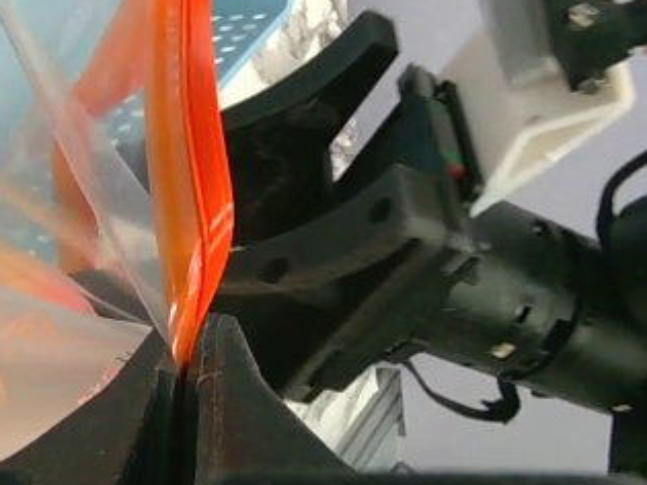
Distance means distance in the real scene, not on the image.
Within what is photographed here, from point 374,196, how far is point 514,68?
4.4 centimetres

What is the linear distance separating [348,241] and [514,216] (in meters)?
0.07

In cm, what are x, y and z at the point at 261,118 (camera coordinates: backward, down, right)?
(-25.0, -3.9, -1.9)

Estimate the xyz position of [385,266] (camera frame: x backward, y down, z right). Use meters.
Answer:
(-0.204, 0.006, 0.015)

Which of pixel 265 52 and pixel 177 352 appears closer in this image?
pixel 177 352

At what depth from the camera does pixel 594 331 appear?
0.839ft

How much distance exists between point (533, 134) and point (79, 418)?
141 mm

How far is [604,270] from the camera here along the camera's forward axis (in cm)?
25.7

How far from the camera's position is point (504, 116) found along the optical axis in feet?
0.67

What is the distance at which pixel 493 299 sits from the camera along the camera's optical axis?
242 millimetres

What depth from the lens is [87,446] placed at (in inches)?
3.25

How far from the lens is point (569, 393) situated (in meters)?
0.28

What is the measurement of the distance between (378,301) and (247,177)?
0.238 ft

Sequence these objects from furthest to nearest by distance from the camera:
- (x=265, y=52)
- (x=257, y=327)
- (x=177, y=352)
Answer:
(x=265, y=52), (x=257, y=327), (x=177, y=352)

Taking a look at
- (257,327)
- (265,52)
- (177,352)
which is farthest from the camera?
(265,52)

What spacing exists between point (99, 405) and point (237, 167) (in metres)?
0.17

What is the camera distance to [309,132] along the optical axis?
256 millimetres

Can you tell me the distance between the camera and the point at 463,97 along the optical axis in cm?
22.6

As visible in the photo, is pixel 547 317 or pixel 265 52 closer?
pixel 547 317

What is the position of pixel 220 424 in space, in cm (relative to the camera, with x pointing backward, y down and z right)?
(-9.1, 2.0, -1.2)

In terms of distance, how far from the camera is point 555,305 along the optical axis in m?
0.25
